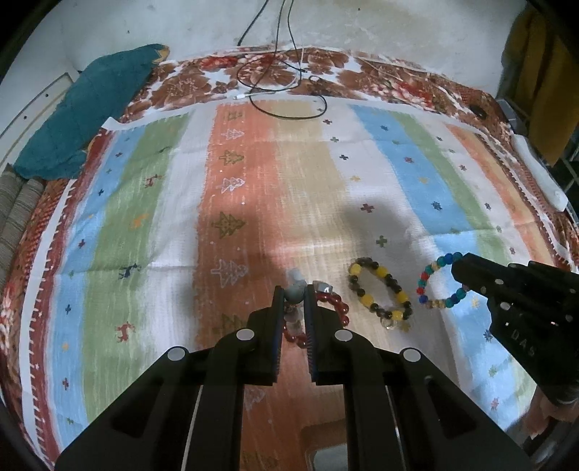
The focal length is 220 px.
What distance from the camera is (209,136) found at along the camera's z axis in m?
0.37

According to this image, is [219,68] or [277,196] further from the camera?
[219,68]

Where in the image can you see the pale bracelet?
[295, 290]

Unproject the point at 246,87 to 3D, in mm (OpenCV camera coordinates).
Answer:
(-125, -402, 484)

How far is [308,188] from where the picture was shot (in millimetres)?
314

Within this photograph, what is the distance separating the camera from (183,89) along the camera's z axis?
481 mm

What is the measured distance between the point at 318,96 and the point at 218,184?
38.1cm

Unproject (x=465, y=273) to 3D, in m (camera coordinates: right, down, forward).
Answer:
(0.125, 0.025, 0.125)

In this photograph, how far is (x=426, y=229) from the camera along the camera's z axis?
0.29 metres

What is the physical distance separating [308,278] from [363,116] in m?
0.42

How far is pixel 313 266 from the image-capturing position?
25.3cm

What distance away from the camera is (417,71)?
0.62 metres

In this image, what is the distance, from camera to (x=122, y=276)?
22.2 centimetres

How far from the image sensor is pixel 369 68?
1.911 feet

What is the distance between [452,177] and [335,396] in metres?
0.46

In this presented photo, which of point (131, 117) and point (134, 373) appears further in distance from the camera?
point (131, 117)

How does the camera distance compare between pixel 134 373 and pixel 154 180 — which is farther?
pixel 154 180

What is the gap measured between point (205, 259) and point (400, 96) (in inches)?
29.16
